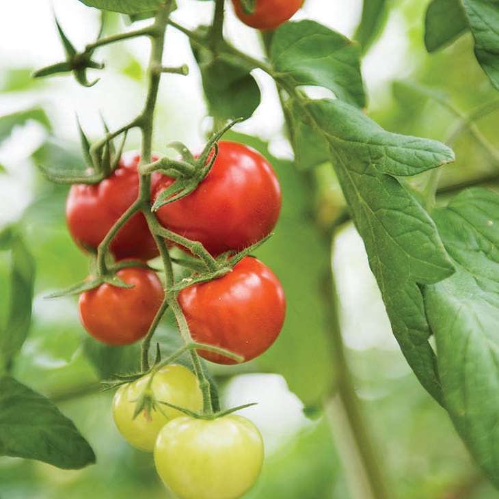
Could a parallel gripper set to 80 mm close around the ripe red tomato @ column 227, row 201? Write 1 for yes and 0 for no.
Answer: 1
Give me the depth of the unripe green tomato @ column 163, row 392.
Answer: 420 mm.
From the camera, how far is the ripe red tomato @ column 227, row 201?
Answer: 445 mm.
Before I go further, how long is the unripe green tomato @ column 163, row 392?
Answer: 43 mm.
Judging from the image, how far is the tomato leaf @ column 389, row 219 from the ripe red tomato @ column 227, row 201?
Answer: 82 mm.
